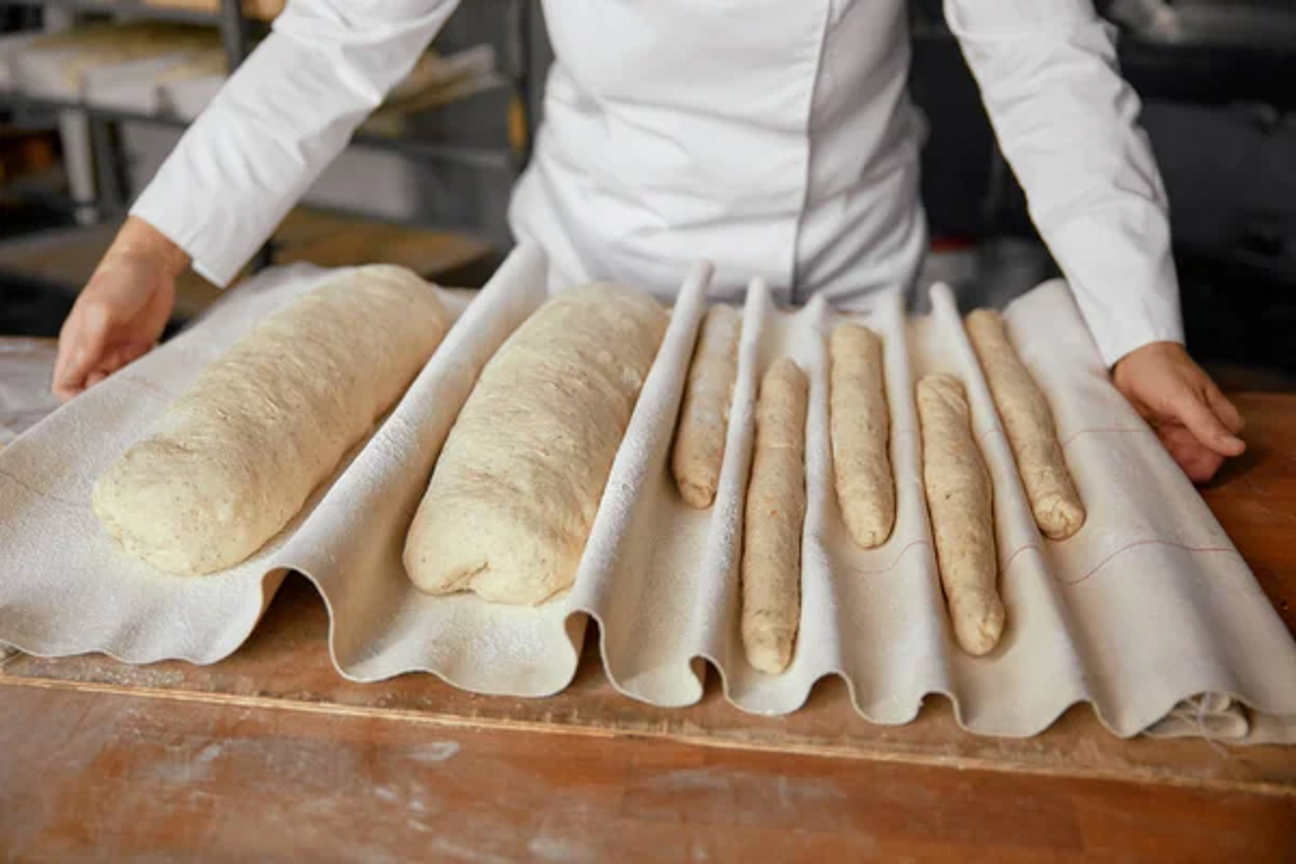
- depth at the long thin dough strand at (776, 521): 110.6 centimeters
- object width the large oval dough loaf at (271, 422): 11.3 centimeters
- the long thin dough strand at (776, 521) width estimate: 3.8 centimeters
